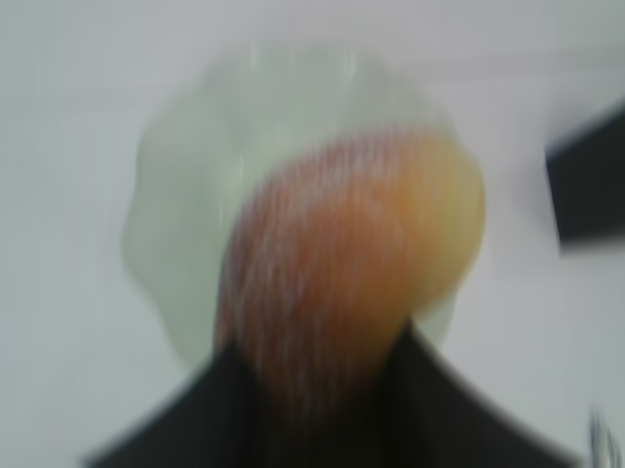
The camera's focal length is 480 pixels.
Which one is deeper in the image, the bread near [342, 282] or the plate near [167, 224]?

the plate

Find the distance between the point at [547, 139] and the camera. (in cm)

about 37.1 centimetres

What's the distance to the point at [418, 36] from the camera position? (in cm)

about 37.8 centimetres

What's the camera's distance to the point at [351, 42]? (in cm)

about 37.4 centimetres

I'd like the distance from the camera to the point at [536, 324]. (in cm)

about 34.5 centimetres

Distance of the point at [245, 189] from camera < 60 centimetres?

yes

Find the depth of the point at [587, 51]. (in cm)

about 38.4 centimetres

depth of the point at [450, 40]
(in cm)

about 37.9 centimetres

